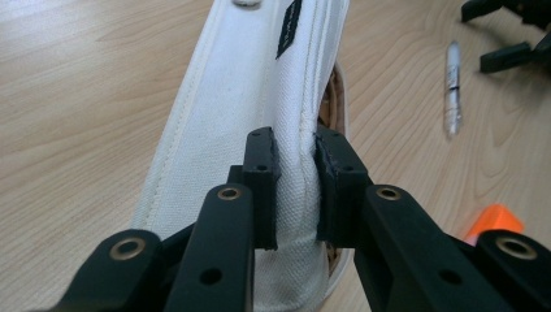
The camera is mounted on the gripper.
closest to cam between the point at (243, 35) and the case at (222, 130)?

the case at (222, 130)

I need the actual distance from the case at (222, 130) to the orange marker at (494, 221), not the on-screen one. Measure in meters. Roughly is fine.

about 0.20 meters

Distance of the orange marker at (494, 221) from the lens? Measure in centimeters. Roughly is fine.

about 19 centimeters

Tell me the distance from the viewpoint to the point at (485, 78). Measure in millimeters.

about 304 millimeters

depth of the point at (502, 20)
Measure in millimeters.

about 386 millimeters

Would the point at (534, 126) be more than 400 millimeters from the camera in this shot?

nope

